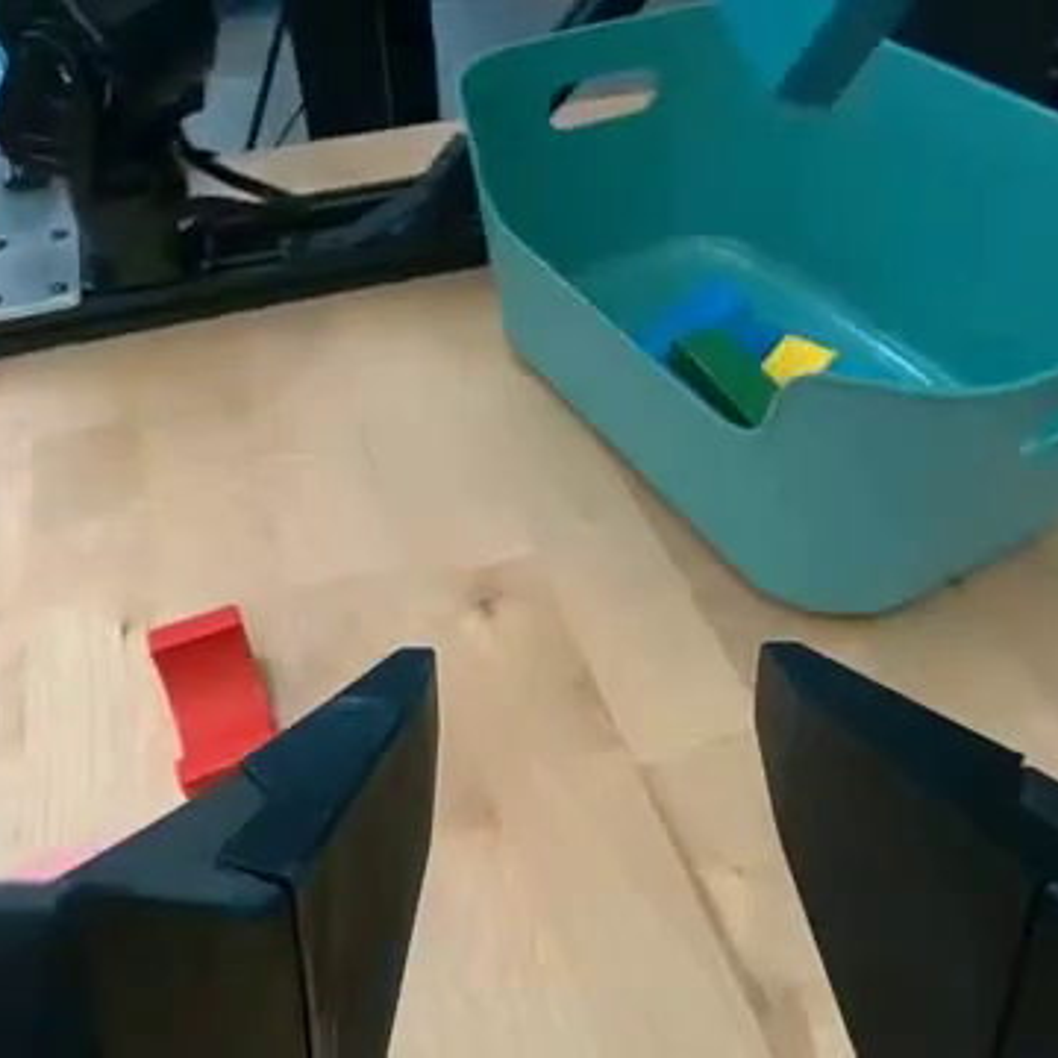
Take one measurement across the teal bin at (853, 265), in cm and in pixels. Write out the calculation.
Actual span: about 21.0 cm
Edges: (622, 457), (956, 69)
Span in pixels = sqrt((956 - 622)^2 + (457 - 69)^2) = 512 px
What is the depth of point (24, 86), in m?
0.392
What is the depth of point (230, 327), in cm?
47.4
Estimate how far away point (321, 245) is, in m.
0.484
